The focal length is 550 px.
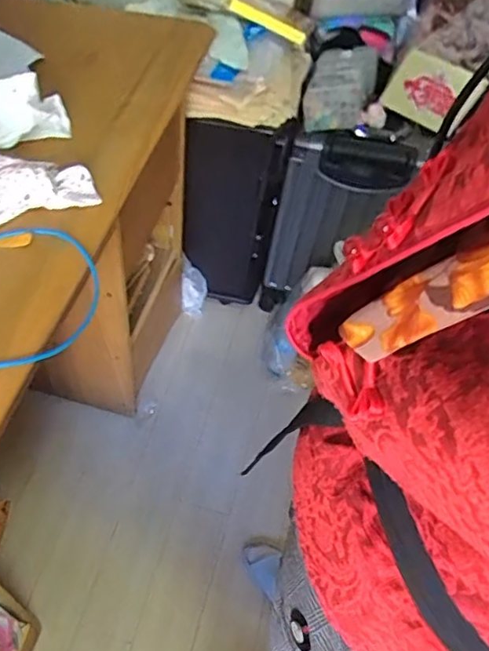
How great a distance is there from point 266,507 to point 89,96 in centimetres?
94.1

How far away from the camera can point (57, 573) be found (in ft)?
3.74

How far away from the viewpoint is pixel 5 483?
1.25m

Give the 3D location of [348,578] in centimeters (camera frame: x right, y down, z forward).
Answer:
(6.9, 16.8, 35.2)

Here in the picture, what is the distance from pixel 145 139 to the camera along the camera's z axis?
0.96 meters

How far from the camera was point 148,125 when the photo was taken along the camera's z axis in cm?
98.0

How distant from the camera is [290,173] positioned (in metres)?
1.48

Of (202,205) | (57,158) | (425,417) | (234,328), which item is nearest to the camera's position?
(425,417)

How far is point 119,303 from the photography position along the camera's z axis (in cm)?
115.3

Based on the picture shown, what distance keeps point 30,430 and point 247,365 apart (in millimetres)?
650

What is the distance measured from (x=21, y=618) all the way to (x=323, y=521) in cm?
86.4

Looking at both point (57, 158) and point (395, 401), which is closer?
point (395, 401)

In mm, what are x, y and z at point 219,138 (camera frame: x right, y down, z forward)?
(-71, -392, 1351)

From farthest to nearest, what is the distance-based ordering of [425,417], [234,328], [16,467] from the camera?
[234,328]
[16,467]
[425,417]

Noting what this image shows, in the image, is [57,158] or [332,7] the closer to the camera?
[57,158]

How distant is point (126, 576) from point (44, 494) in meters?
0.30

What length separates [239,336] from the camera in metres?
1.68

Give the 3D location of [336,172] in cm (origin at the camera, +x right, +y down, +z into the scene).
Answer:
(19.1, -32.3, 142.1)

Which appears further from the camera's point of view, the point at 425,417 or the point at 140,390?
the point at 140,390

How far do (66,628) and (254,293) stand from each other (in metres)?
1.08

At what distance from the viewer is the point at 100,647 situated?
1056mm

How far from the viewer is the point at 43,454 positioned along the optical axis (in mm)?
1332

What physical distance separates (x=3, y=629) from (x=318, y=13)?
1.60m
